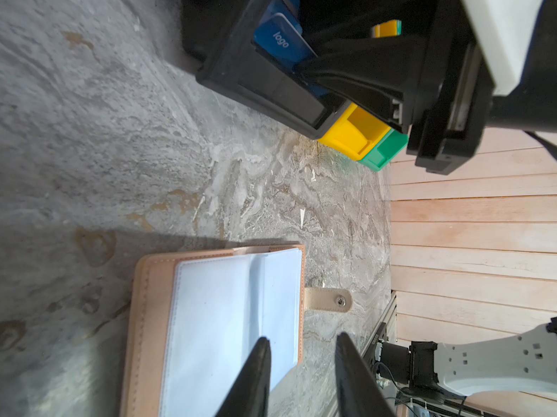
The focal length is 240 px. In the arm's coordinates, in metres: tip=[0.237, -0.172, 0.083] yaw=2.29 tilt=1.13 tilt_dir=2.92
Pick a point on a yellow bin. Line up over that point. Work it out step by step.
Yellow bin: at (352, 136)
Where the gripper would land: (203, 324)
Gap right in the image ≈ 0.156 m
Gap up in the image ≈ 0.140 m
Image right, in the arm's axes = (cos(yaw), sin(yaw)) = (cos(2.29), sin(2.29)) = (-0.659, 0.752)
Image up, in the arm's axes = (-sin(yaw), cos(yaw)) = (-0.752, -0.659)
Move = gap right · image right + gap up · image up = 0.156 · (-0.659, 0.752) + 0.140 · (-0.752, -0.659) = (-0.208, 0.025) m
New position = tip + move = (0.237, -0.172) + (-0.208, 0.025) = (0.029, -0.147) m
Length of the move = √((-0.208)² + 0.025²) = 0.209 m
Lined up already (within 0.02 m)? 0.209 ≥ 0.02, so no
